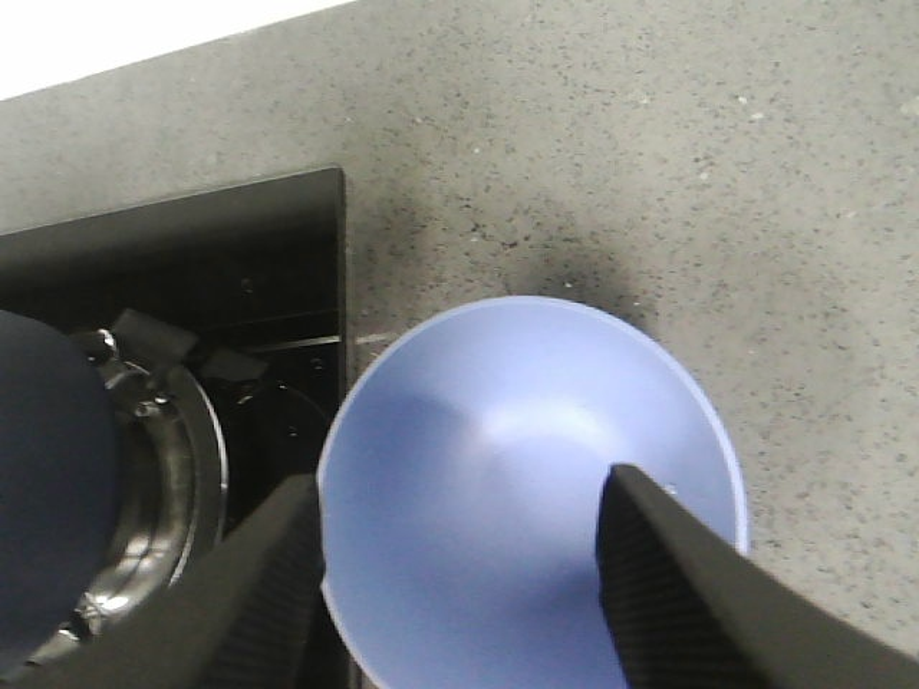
Prompt: Should the gripper move to the right or to the left in order to pull away from the pot located at (x=43, y=487)?
A) left
B) right
Response: B

Prompt: right or left: where does the light blue bowl located at (x=532, y=487) have to go to get to the pot located at (x=43, y=487)?
A) left
B) right
Response: A

